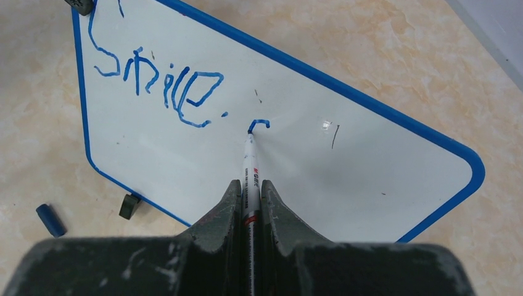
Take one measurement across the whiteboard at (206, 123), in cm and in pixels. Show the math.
Actual size ≈ 30.4 cm
Edges: (77, 58), (419, 232)
Apparent size = √((419 - 77)² + (232 - 58)²) = 384 px
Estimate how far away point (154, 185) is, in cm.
27.8
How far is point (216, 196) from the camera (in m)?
0.253
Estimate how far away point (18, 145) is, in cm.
32.5
